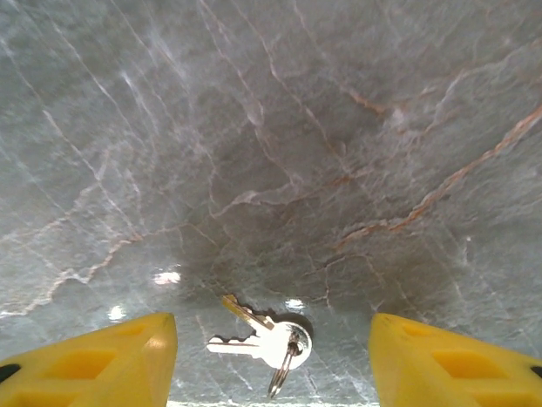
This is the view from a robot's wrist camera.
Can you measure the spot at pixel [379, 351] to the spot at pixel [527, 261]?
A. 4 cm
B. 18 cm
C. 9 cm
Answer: A.
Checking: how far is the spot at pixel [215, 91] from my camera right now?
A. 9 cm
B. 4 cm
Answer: A.
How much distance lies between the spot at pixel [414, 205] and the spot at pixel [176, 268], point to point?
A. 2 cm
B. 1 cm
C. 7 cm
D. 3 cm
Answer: C.
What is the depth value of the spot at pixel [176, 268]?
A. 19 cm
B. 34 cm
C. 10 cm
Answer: C.
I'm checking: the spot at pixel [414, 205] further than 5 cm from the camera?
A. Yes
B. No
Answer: A.
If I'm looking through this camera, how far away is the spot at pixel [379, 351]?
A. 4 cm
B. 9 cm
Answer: B.
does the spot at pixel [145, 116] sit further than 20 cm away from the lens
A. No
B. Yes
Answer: A.
